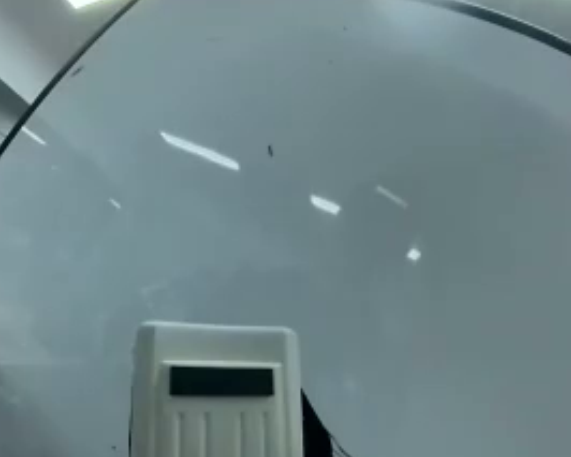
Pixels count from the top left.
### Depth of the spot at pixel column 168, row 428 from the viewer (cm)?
About 8.3 cm

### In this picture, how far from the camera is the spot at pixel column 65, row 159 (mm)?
About 336 mm

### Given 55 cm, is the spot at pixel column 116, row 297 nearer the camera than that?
Yes

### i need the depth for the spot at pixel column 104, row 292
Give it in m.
About 0.236 m

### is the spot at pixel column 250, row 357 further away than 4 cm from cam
Yes

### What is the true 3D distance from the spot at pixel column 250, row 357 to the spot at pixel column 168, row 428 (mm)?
About 37 mm

